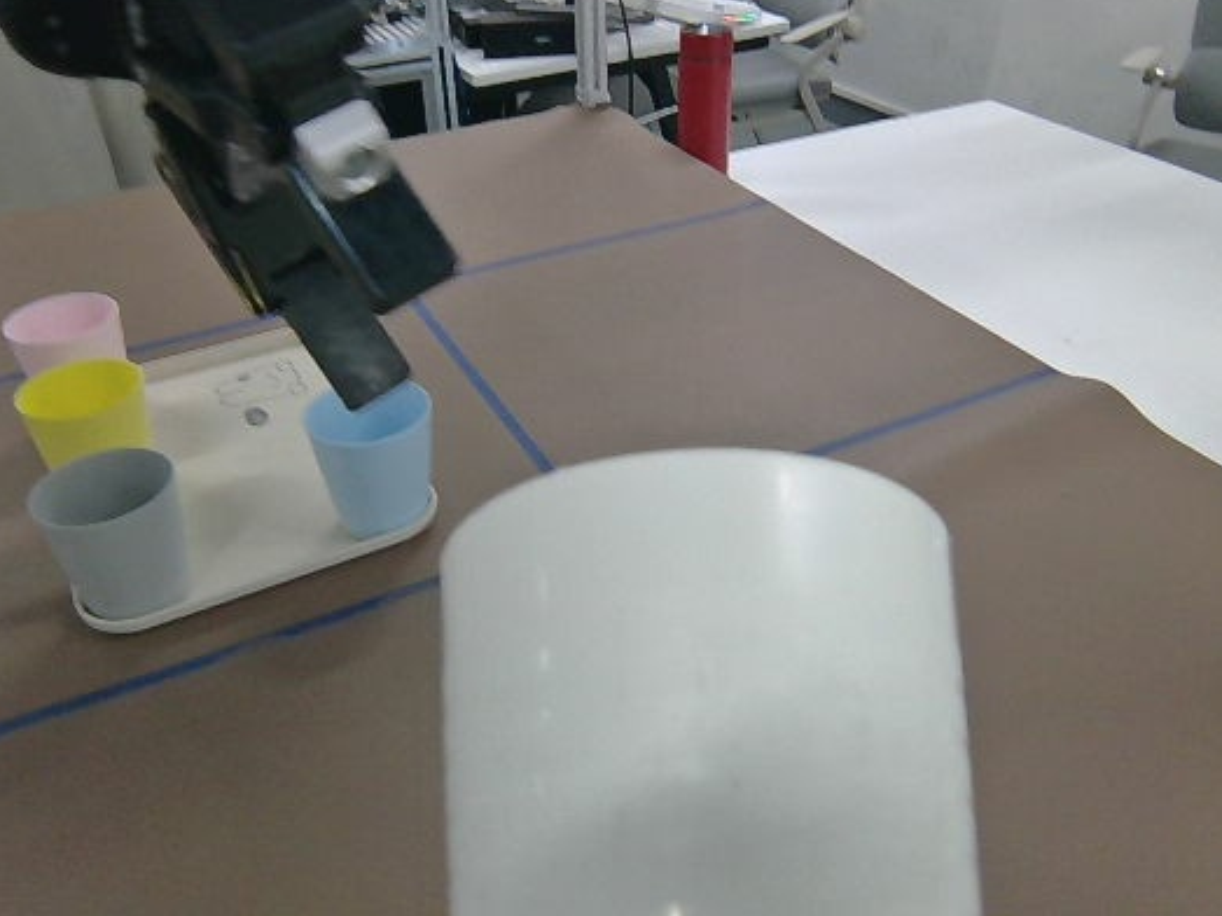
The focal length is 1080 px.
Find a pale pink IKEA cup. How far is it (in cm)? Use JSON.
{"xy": [59, 328], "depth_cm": 80.1}
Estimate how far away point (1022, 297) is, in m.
1.165
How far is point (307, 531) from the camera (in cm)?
69.7
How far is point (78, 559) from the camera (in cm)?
59.9
